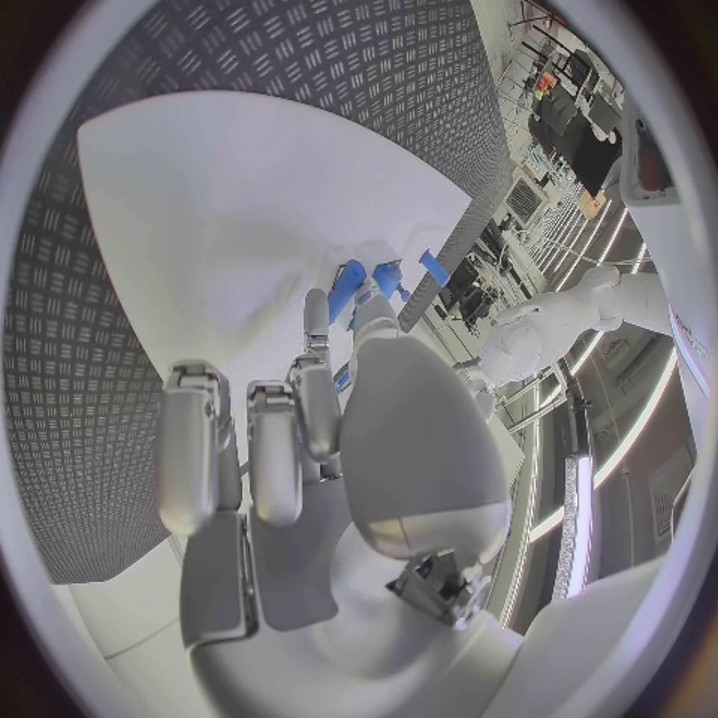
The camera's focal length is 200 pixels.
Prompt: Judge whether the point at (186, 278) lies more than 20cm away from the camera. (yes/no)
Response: No.

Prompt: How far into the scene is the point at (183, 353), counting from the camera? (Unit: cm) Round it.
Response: 9cm.

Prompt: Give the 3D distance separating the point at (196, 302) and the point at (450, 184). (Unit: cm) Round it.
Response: The distance is about 24cm.

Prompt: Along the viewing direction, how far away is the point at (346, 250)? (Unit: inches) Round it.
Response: Somewhere near 5in.

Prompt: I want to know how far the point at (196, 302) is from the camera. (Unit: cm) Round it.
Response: It's 8cm away.

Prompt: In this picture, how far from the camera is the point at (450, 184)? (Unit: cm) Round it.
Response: It's 17cm away.

